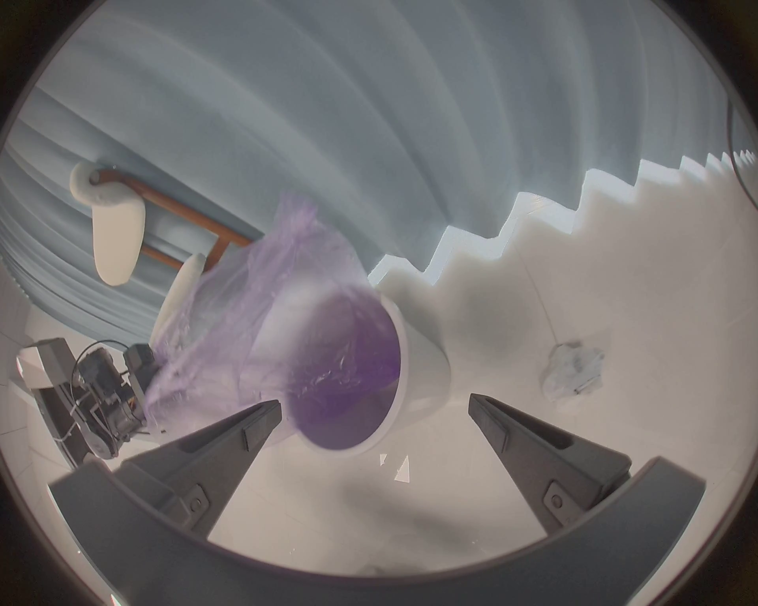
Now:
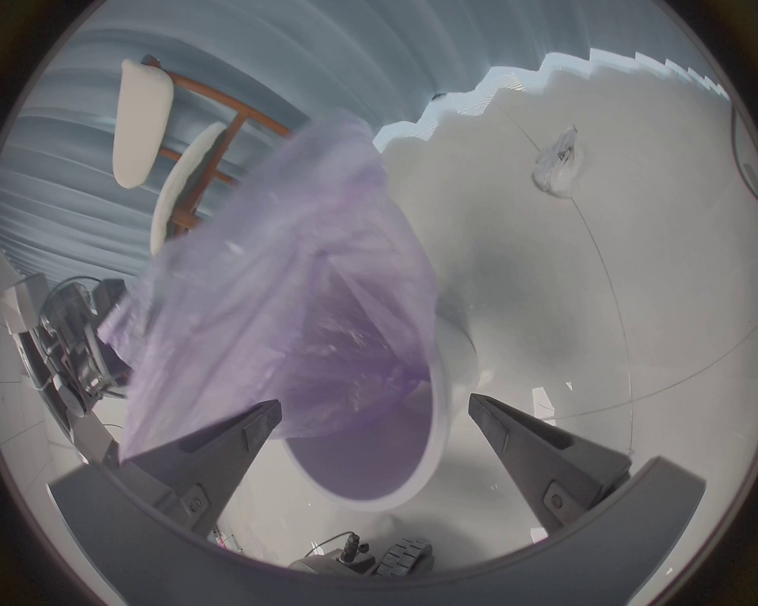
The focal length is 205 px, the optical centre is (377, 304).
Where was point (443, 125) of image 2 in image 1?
[451, 265]
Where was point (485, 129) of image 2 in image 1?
[501, 294]
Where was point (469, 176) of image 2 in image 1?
[473, 364]
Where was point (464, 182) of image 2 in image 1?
[467, 369]
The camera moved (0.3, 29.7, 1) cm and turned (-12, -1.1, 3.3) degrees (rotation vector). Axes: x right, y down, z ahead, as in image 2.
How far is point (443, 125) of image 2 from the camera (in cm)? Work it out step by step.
Match in image 1: (451, 265)
Lens distortion: too large to triangulate
Estimated depth ~ 43.0 cm
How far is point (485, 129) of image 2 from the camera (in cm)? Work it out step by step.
Match in image 1: (501, 294)
Lens distortion: too large to triangulate
Estimated depth ~ 35.4 cm
